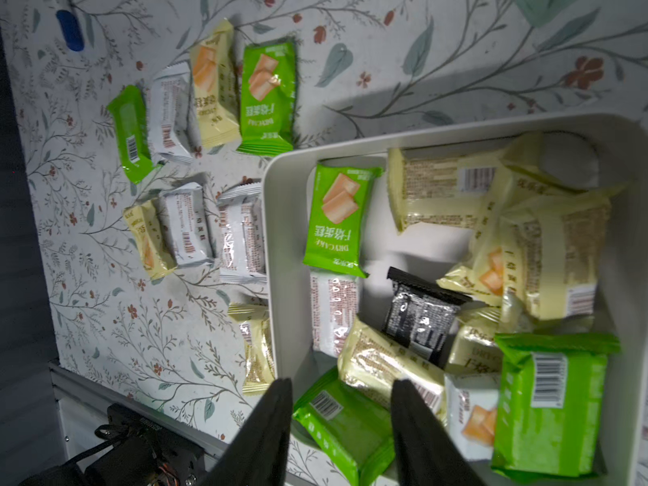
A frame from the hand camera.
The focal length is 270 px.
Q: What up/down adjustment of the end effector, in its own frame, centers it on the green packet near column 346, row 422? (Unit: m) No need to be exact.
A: down by 0.09 m
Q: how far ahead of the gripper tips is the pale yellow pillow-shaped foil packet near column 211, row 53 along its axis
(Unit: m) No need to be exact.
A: about 0.20 m
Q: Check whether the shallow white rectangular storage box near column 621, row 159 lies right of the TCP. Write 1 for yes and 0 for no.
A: 1
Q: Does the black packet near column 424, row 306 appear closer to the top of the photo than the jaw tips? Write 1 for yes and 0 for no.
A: 1
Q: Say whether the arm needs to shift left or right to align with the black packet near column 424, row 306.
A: right
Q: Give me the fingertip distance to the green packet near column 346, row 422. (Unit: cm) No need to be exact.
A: about 10 cm
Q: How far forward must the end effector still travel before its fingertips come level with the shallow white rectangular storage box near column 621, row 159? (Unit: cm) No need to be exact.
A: about 6 cm
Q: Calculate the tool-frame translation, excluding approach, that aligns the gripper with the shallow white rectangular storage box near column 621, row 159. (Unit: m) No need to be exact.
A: right by 0.13 m, up by 0.06 m
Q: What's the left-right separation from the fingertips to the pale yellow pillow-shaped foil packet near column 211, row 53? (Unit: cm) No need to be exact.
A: left by 11 cm
